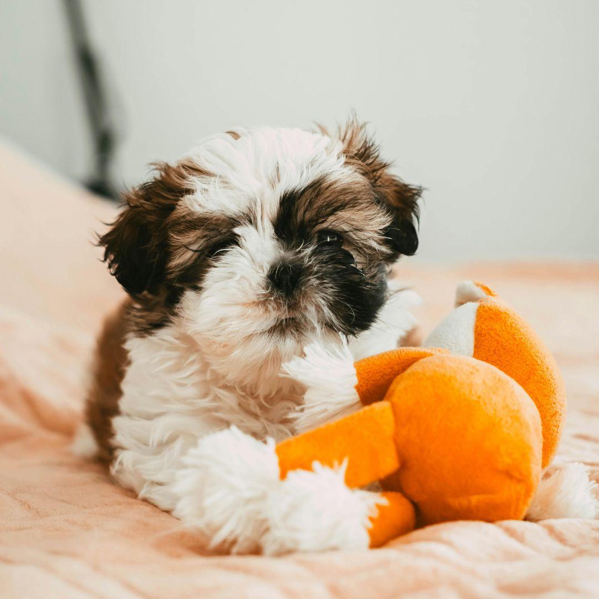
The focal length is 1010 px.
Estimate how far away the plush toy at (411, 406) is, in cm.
43.3
